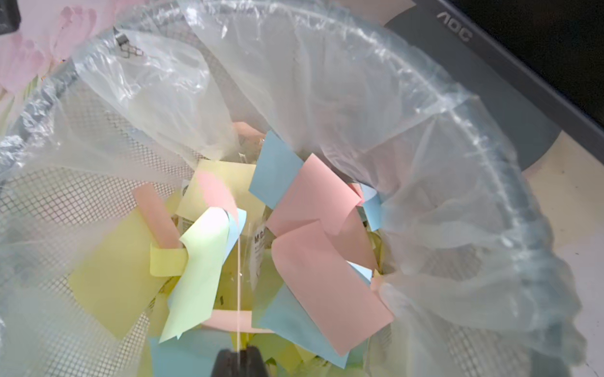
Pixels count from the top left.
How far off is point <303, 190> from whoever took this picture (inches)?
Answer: 9.9 in
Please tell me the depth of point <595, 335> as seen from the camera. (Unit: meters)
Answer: 0.353 m
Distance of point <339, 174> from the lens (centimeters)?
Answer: 27.3 cm
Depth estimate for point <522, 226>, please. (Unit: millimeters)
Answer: 109 mm
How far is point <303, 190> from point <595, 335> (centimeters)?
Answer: 29.9 cm
